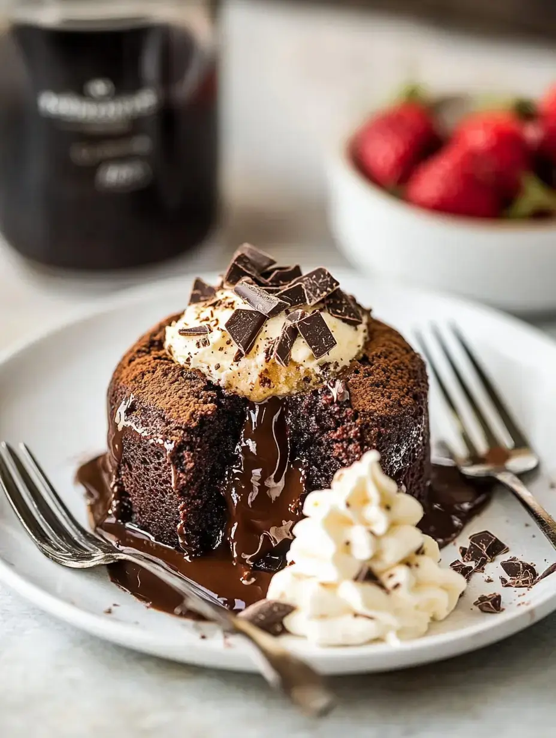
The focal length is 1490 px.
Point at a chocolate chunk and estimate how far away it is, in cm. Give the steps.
Pixel: (268, 616)
Endpoints: (238, 614), (292, 611)
Span in the image = √((292 - 238)² + (614 - 611)²) = 54 px
Actual span ≈ 1.2 cm
Distance from the camera = focal length × actual span / span in the image = 1490 × 1.2 / 54 = 33.1 cm
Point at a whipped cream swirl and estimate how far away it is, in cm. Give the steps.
Pixel: (259, 358)
Endpoints: (166, 342), (356, 356)
Span in the image = √((356 - 166)² + (356 - 342)²) = 191 px
Actual span ≈ 4.7 cm
Distance from the camera = focal length × actual span / span in the image = 1490 × 4.7 / 191 = 36.7 cm
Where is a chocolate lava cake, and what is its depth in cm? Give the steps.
Pixel: (251, 441)
Endpoints: (112, 497), (402, 338)
Span in the image = √((402 - 112)² + (497 - 338)²) = 331 px
Actual span ≈ 8.2 cm
Distance from the camera = focal length × actual span / span in the image = 1490 × 8.2 / 331 = 36.9 cm
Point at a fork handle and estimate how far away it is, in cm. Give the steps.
Pixel: (258, 639)
Endpoints: (120, 549), (332, 707)
Span in the image = √((332 - 120)² + (707 - 549)²) = 264 px
Actual span ≈ 5.5 cm
Distance from the camera = focal length × actual span / span in the image = 1490 × 5.5 / 264 = 31.0 cm
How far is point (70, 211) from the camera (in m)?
0.478
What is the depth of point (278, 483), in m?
0.369
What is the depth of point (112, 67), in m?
0.455
